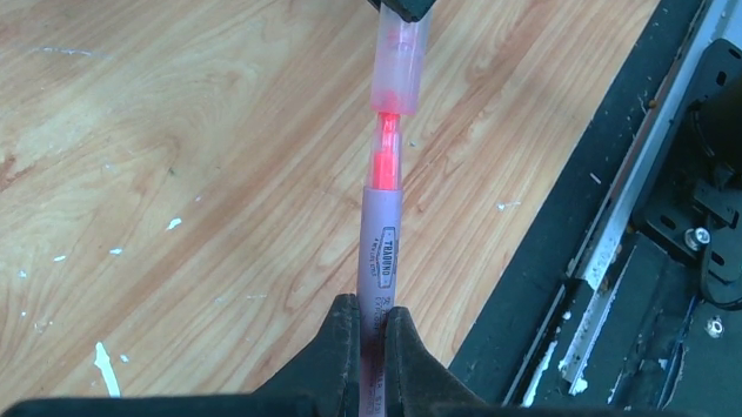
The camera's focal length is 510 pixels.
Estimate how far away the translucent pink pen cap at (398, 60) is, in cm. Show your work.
Physical span ≈ 2.2 cm
Opposite edges: (392, 113), (404, 21)
Apparent span = √((404 - 392)² + (113 - 21)²) = 93 px
Depth = focal length · physical span / apparent span = 510 · 2.2 / 93 = 12.1 cm
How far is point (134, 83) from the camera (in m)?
0.242
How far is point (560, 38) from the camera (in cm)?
33.8
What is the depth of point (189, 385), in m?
0.201
